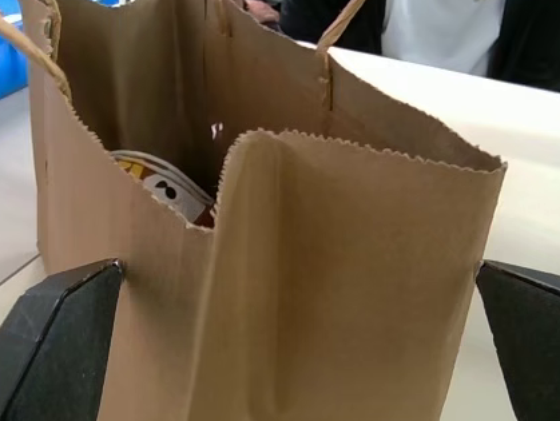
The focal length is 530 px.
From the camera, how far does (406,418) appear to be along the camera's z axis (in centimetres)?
13.0

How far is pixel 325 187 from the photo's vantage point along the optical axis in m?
0.10

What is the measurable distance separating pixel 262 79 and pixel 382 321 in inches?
4.71

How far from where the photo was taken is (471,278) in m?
0.10

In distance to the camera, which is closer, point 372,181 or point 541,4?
point 372,181

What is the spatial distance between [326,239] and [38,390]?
6.4 cm

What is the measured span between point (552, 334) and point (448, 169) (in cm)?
3.3

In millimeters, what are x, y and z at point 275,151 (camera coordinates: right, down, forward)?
(-1, -11, 102)

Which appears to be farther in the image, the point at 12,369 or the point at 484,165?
the point at 484,165

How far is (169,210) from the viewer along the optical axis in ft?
0.31

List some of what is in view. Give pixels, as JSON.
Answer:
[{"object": "toy", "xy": [157, 182]}]

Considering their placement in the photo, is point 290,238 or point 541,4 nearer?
point 290,238

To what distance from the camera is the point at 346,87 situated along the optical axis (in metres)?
0.16

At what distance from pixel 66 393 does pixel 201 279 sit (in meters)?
0.03

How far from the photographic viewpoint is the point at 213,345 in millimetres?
103

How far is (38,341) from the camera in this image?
0.214 ft

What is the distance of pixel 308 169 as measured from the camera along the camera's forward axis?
104 millimetres

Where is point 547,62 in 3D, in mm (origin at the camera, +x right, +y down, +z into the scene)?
(459, -255, 952)
